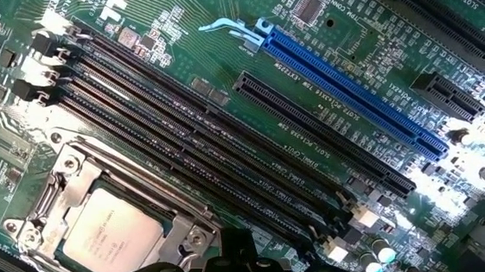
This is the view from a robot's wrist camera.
Input: Measure the width of the cpu from the image.
Output: 0.037 m.
Input: What's the distance to the motherboard from the camera position?
Output: 0.144 m.
